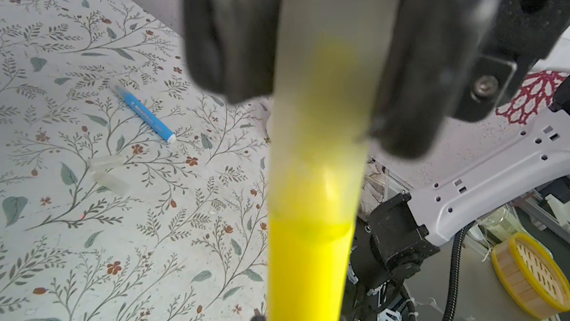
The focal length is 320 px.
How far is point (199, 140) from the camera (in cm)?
51.1
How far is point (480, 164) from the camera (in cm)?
39.0
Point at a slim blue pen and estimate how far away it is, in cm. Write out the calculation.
Position in the image: (146, 115)
Edges: (112, 83), (173, 140)
Apparent size = sqrt((173 - 112)^2 + (140 - 83)^2) = 83 px
Real size ≈ 13.1 cm
Depth = focal length * real size / apparent size = 320 * 13.1 / 83 = 50.5 cm
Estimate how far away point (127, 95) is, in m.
0.485
